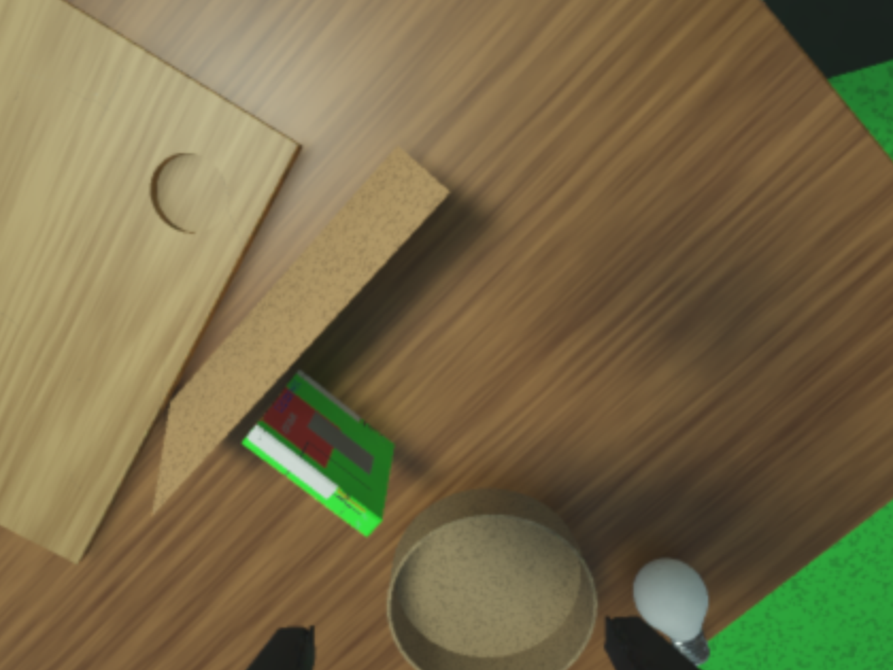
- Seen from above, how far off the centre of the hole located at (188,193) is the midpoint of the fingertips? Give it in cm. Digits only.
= 14
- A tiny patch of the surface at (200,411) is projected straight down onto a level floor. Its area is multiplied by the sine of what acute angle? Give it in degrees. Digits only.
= 22
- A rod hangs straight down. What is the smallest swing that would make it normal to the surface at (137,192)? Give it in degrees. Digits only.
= 0
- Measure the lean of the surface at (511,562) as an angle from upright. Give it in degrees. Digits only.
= 90
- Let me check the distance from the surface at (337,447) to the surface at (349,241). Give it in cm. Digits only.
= 7
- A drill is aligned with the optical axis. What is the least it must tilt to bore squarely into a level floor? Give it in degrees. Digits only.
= 13
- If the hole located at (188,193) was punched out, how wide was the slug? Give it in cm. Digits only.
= 3
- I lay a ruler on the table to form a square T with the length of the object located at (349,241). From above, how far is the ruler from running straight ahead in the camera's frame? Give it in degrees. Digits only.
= 46
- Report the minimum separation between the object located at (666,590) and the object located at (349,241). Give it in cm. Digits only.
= 17
